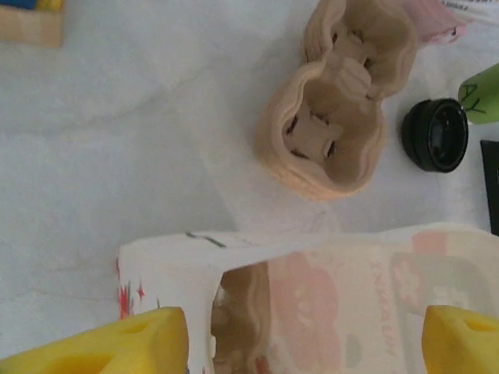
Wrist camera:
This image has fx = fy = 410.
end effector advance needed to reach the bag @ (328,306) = 13 centimeters
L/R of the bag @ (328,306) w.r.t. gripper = right
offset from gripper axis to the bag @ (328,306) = right 2 centimeters, down 12 centimeters
